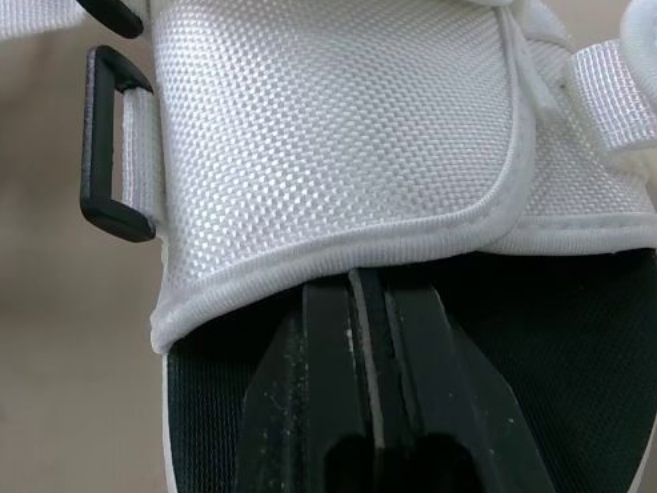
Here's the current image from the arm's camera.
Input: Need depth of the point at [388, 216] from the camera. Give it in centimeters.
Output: About 7.8 cm.
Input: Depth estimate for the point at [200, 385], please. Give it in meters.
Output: That's 0.093 m.
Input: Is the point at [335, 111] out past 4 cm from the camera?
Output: yes
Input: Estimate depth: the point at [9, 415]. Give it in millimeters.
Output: About 105 mm.
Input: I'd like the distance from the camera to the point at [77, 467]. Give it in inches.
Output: The depth is 3.9 in.
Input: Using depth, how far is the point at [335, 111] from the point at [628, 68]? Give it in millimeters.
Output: That's roughly 61 mm.
